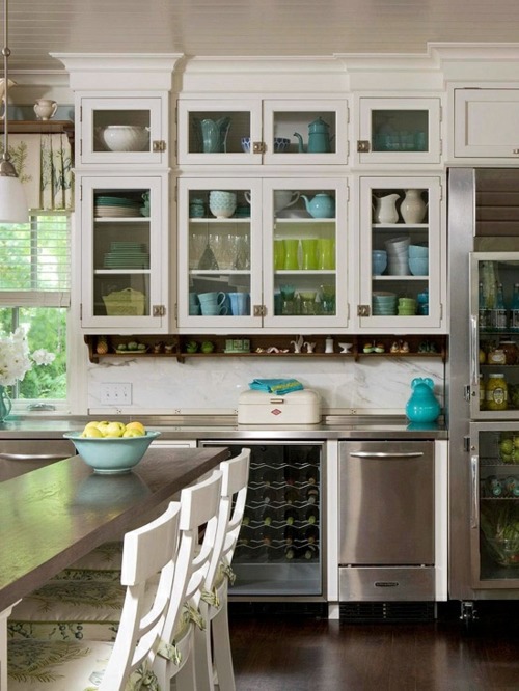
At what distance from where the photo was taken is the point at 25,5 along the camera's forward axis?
409 cm

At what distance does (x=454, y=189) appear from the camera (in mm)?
4750

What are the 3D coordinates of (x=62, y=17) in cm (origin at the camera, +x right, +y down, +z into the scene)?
(-85, -142, 425)

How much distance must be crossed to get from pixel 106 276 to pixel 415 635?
225 centimetres

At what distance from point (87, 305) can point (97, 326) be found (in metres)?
0.11

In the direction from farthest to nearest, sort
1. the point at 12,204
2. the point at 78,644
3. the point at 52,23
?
the point at 52,23 → the point at 12,204 → the point at 78,644

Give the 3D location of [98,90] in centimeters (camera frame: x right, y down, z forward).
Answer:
(-80, -126, 486)

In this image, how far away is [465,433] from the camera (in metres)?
4.63

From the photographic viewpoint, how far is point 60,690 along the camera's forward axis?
6.60 feet

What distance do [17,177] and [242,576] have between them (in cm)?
239

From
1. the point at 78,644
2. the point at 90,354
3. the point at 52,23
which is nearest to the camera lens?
the point at 78,644

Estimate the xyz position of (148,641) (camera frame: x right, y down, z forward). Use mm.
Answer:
(-232, 621, 2059)

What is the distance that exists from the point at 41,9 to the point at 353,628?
306 centimetres

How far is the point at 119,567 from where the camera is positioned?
289 cm

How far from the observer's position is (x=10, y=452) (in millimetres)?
4613

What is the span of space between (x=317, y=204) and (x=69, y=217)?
1.34 m

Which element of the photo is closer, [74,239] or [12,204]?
[12,204]

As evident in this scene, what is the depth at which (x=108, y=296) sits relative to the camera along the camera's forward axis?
4.88m

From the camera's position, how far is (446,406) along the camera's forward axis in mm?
4980

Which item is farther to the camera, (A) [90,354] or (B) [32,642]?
(A) [90,354]

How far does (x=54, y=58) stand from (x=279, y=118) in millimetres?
1159

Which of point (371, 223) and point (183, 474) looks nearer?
point (183, 474)

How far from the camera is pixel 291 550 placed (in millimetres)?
4750
